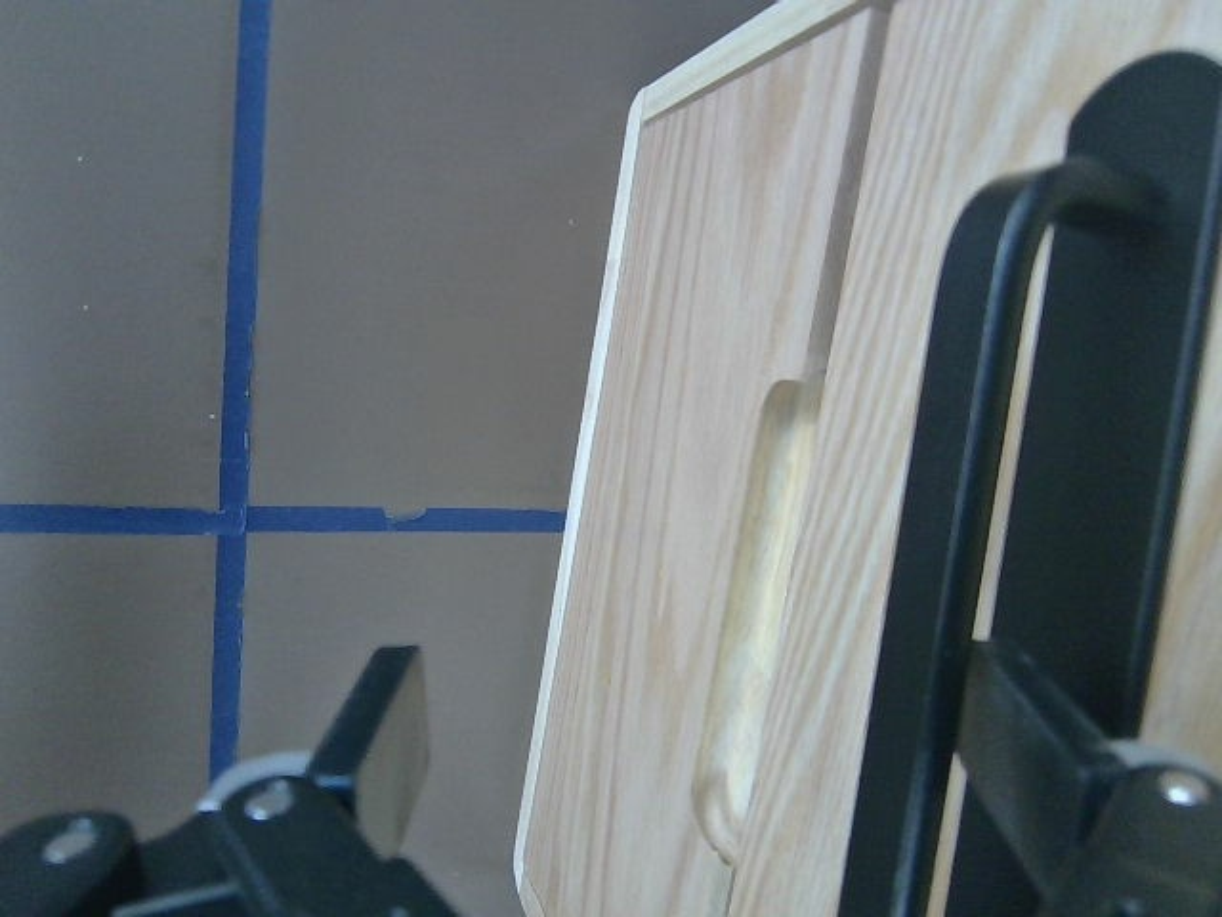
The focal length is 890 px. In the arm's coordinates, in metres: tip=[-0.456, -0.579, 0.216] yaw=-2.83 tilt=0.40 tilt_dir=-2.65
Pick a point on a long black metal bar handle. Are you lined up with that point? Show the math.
Long black metal bar handle: pixel (1007, 218)
Spot straight below the gripper: (459, 489)
Error right in the image ≈ 0.034 m
Error up in the image ≈ 0.075 m
Image right, in the arm's axes = (cos(yaw), sin(yaw)) = (cos(-2.83), sin(-2.83)) = (-0.952, -0.307)
Image up, in the arm's axes = (-sin(yaw), cos(yaw)) = (0.307, -0.952)
Move = error right × image right + error up × image up = 0.034 × (-0.952, -0.307) + 0.075 × (0.307, -0.952) = (-0.009, -0.082) m
New position = tip + move = (-0.456, -0.579) + (-0.009, -0.082) = (-0.465, -0.661) m
Length of the move = √((-0.009)² + (-0.082)²) = 0.082 m
Lined up (within 0.02 m)? 0.082 ≥ 0.02, so no
